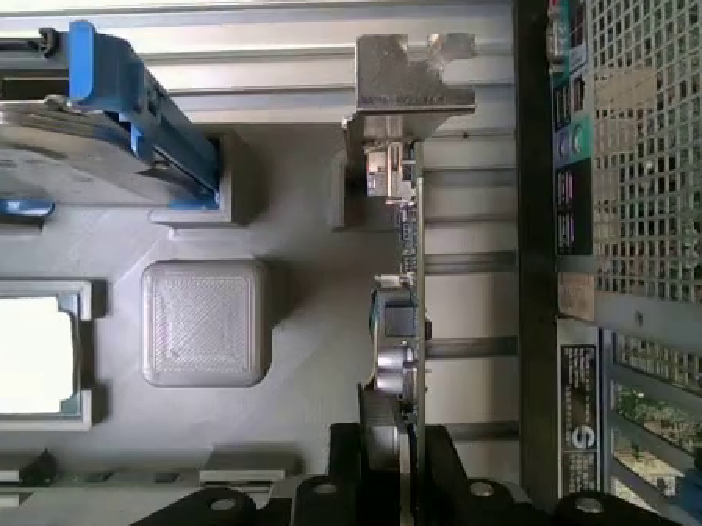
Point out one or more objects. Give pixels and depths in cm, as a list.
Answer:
- hard drive (30, 138): 14.5 cm

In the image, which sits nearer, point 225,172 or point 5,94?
point 5,94

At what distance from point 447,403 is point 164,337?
0.590ft

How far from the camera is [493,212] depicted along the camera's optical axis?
11.37 inches

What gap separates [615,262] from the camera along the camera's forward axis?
0.707 feet

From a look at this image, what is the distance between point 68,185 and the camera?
216 mm

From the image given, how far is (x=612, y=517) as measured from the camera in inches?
3.87

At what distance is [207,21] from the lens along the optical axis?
0.287 m

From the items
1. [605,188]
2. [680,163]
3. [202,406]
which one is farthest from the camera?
[202,406]

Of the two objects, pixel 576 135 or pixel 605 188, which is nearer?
pixel 605 188

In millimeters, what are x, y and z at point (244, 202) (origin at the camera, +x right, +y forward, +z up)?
(-46, 266, 26)

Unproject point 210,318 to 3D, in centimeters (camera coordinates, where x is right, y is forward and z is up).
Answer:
(-3.2, 13.9, -1.3)

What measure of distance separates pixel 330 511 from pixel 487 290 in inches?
8.00

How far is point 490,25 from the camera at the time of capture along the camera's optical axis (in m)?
0.288

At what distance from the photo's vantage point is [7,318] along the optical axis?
0.261m

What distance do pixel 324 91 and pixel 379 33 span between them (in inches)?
1.48

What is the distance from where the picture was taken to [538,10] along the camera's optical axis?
0.885 ft

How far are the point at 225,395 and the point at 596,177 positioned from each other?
0.181m
